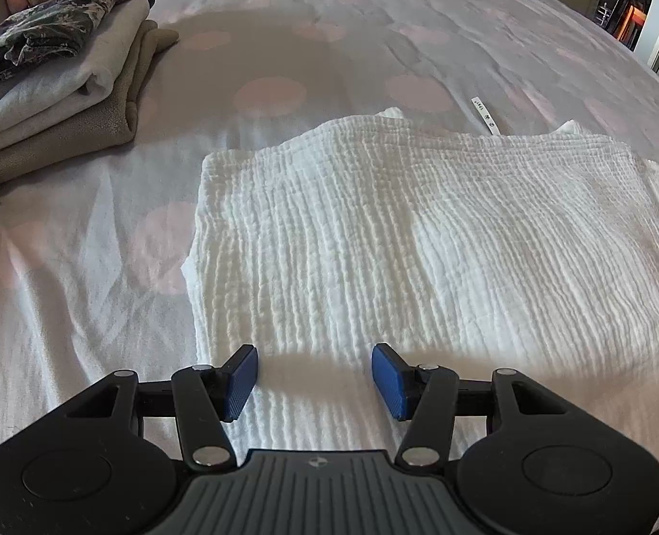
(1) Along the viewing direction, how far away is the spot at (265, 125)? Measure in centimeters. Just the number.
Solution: 29.0
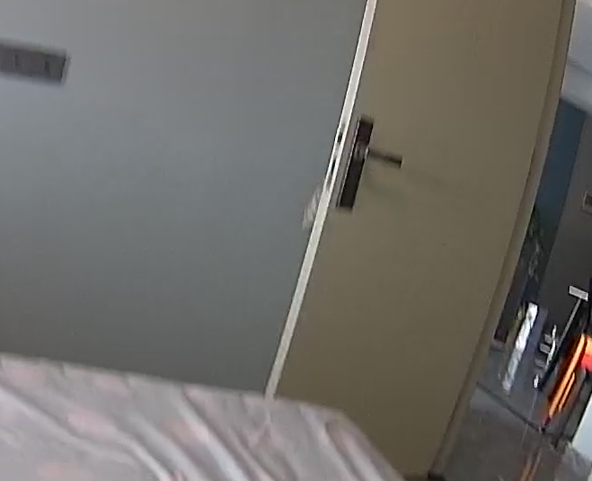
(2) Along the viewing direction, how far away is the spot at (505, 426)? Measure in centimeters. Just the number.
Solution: 343.9
